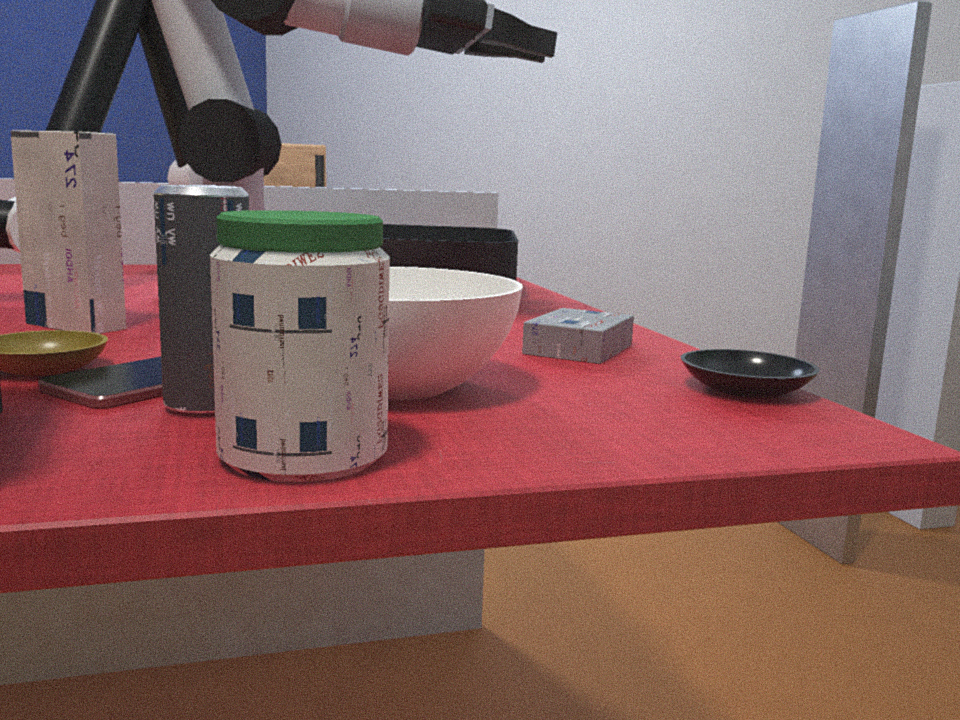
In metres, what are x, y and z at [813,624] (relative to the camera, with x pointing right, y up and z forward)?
(0.610, -0.484, 1.577)

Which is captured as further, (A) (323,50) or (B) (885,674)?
(A) (323,50)

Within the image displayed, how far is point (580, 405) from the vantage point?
0.568 m

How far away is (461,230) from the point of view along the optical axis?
1.203 meters

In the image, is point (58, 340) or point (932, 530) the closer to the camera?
point (58, 340)

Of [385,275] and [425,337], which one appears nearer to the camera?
[385,275]

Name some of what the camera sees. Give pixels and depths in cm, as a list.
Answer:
- bowl (749, 367): 65.7 cm
- box (69, 230): 72.3 cm

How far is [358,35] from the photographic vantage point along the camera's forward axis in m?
0.730

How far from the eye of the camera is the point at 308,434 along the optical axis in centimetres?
40.3

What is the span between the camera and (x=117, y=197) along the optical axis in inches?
29.06

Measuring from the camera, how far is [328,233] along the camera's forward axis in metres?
0.389

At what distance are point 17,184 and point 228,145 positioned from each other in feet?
0.592

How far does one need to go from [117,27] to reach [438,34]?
1.261 ft

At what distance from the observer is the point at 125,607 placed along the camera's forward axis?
4.392 feet

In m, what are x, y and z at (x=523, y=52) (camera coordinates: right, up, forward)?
(0.040, 0.284, 0.796)

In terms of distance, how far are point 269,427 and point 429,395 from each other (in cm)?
18.0

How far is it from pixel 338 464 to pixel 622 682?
111.0 centimetres

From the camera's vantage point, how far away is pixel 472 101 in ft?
11.728
